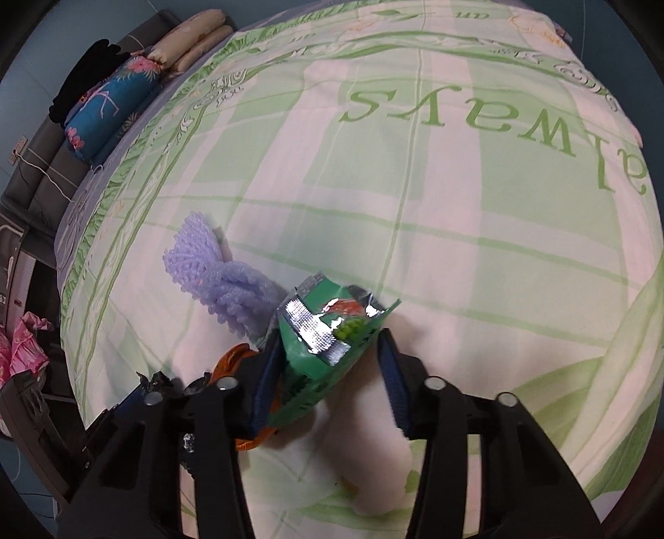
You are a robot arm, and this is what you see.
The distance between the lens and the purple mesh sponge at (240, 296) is 14.2 centimetres.
